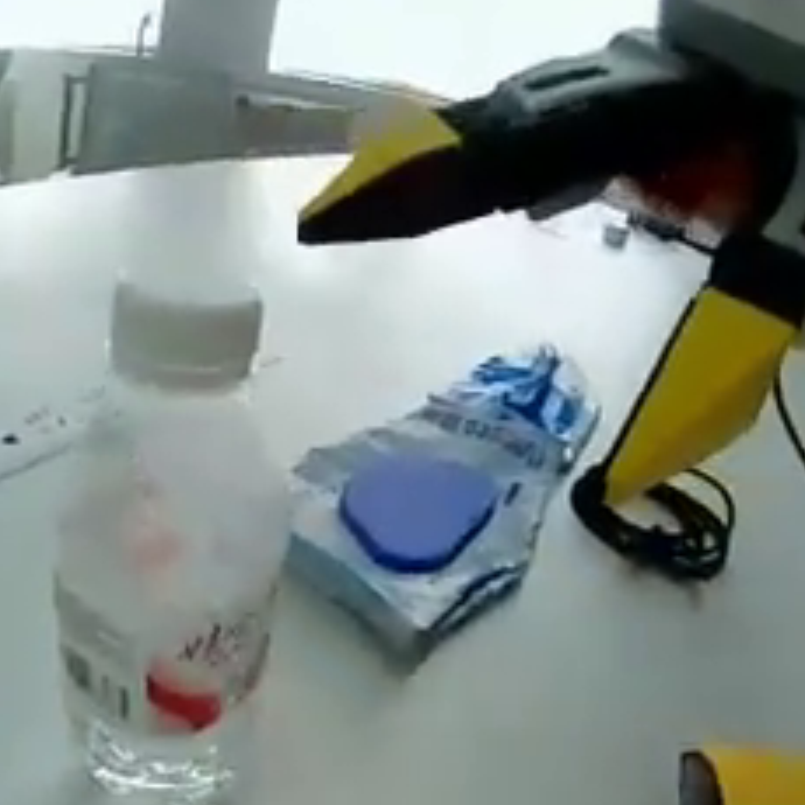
Hey, how wide's the white cap (inches)? 0.7
how long the white cap in real life
Use inches. 1.2
What depth would a depth sensor at the camera report for the white cap (inches)? 5.7
